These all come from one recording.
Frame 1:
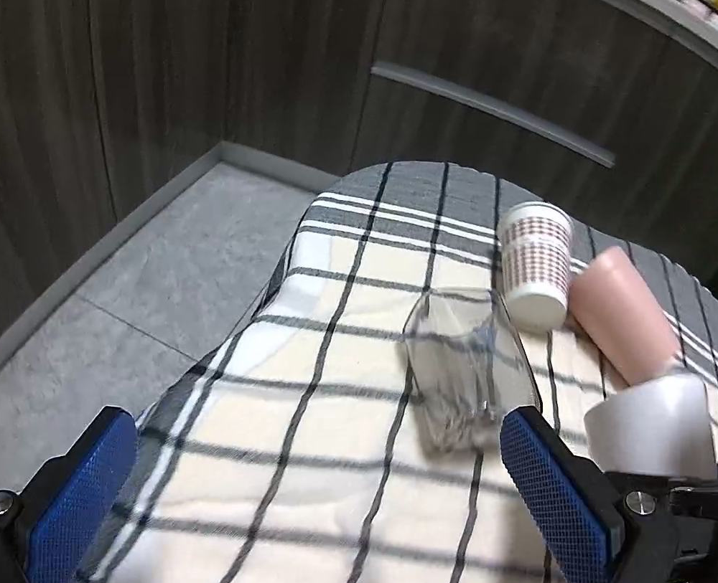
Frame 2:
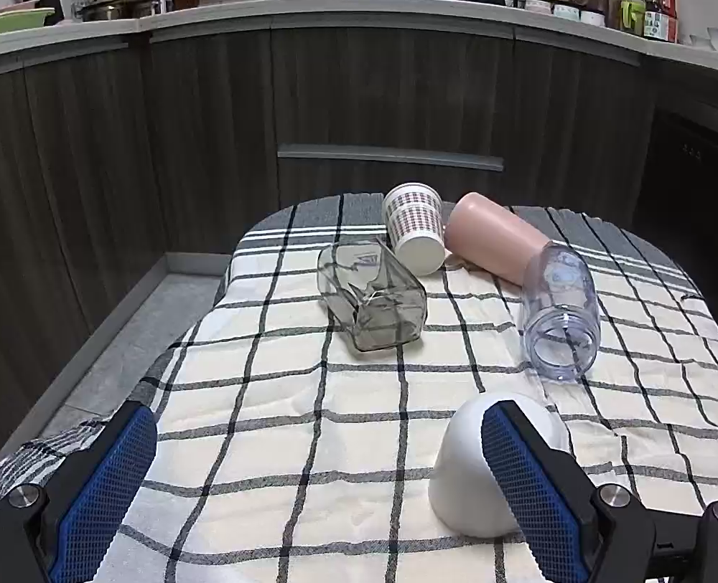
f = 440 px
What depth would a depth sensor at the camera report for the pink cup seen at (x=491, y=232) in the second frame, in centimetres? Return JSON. {"value_cm": 44.4}
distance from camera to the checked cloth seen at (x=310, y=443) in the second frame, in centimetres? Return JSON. {"value_cm": 27.6}
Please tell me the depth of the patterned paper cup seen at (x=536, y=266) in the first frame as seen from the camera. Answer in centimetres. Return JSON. {"value_cm": 33.1}
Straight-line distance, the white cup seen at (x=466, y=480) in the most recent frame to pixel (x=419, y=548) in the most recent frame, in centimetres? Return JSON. {"value_cm": 5.2}
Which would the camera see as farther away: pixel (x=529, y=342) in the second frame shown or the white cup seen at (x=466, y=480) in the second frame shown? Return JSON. {"value": "pixel (x=529, y=342) in the second frame shown"}
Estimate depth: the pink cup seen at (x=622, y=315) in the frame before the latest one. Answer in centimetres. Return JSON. {"value_cm": 31.7}
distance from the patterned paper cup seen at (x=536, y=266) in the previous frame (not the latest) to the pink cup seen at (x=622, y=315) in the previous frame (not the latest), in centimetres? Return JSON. {"value_cm": 8.8}
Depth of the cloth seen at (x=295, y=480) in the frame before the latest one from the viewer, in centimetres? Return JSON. {"value_cm": 23.2}
